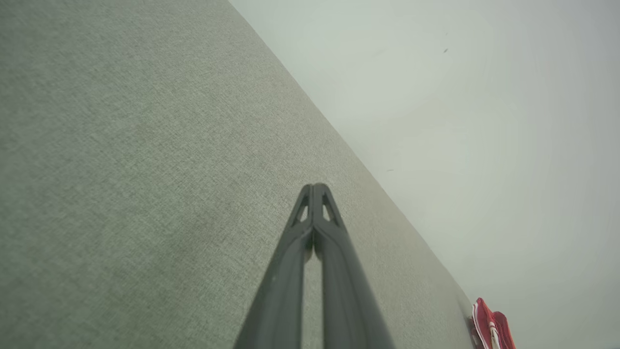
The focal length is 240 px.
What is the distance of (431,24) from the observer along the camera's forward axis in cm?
45.7

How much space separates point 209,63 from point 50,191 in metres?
0.22

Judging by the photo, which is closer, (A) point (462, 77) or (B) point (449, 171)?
(A) point (462, 77)

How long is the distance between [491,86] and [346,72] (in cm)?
31.6

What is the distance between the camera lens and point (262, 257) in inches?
7.61

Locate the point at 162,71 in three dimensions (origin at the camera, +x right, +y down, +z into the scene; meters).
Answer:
(-0.135, -0.104, 0.209)

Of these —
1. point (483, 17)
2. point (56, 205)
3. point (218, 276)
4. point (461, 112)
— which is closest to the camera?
point (56, 205)

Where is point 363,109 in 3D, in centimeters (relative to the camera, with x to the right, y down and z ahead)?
(12.7, -18.2, 56.9)

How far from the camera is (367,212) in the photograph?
1.361 feet

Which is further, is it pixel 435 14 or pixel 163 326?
pixel 435 14

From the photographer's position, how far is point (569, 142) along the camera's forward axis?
1.685 ft

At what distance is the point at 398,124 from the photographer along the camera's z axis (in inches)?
22.56

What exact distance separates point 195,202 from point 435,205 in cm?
66.8

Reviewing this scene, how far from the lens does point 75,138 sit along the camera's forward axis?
13.4 centimetres

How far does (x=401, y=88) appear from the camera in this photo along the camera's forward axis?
1.738 feet

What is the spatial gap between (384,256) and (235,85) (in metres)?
0.34

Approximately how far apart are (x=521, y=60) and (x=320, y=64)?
415 millimetres

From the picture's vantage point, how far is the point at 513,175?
58.3cm

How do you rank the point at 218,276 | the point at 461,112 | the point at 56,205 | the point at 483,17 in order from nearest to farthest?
the point at 56,205 → the point at 218,276 → the point at 483,17 → the point at 461,112

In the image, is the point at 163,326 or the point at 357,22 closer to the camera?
the point at 163,326

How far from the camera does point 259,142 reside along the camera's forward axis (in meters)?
0.27

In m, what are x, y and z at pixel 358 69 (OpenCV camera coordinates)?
(0.108, -0.259, 0.524)

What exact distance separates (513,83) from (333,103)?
0.39 m
